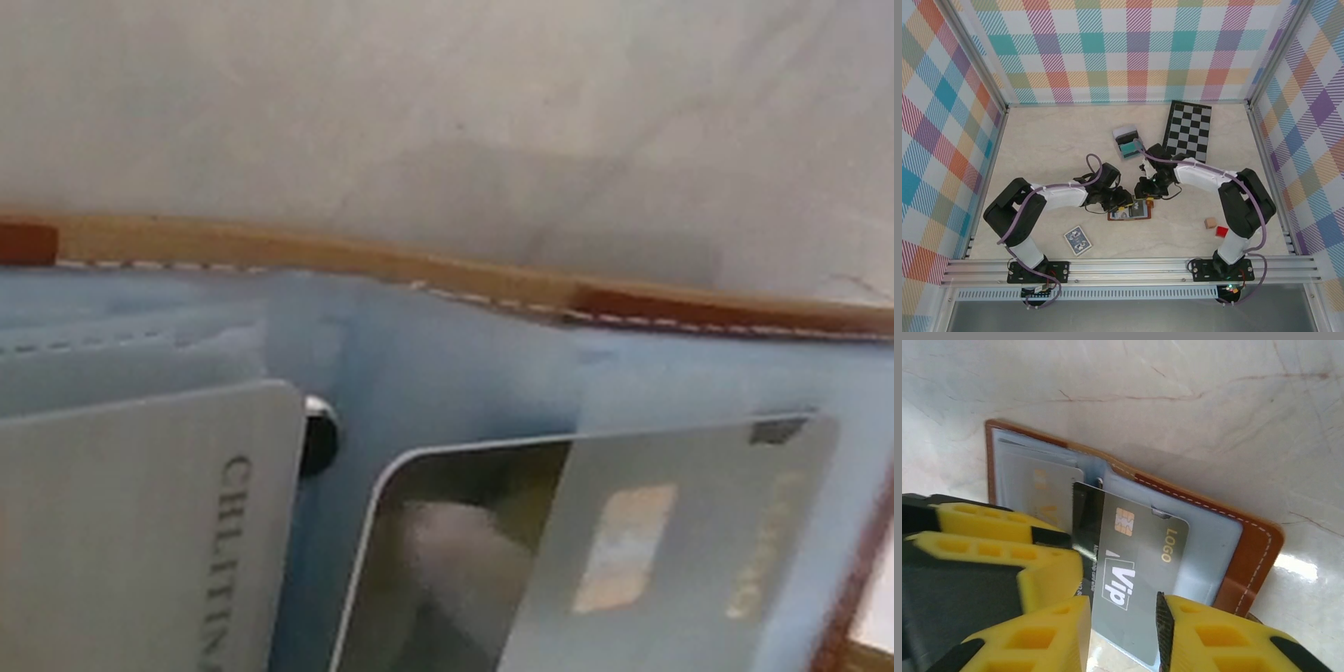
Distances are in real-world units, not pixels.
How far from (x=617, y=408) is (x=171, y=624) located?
1.41 inches

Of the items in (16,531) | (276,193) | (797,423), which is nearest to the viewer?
(16,531)

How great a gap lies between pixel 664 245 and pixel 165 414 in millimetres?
64

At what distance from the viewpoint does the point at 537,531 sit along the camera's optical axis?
89 mm

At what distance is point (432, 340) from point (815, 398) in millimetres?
42

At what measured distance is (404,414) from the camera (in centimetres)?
8.1

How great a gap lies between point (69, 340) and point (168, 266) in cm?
1.2

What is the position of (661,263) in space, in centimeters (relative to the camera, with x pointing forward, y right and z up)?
(12.1, 2.0, 0.7)

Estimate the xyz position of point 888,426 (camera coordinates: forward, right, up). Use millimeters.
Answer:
(121, 42, -9)

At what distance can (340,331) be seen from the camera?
8.3 cm

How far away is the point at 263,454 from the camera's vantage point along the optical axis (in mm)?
76

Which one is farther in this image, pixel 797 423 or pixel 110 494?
pixel 797 423

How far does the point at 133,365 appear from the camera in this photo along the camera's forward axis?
0.071 meters

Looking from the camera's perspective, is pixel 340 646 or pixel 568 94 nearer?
pixel 340 646

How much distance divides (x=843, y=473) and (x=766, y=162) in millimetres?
32

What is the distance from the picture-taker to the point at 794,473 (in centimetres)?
11.1

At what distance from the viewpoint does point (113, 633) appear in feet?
0.238

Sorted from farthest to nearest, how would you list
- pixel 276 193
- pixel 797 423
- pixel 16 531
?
1. pixel 797 423
2. pixel 276 193
3. pixel 16 531

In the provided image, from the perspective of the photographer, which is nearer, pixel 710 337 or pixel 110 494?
pixel 110 494

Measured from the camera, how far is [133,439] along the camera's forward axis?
0.227 feet

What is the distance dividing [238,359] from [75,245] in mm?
13

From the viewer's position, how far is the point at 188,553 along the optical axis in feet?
0.244

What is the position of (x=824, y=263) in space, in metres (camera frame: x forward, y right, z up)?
(0.143, 0.042, 0.008)
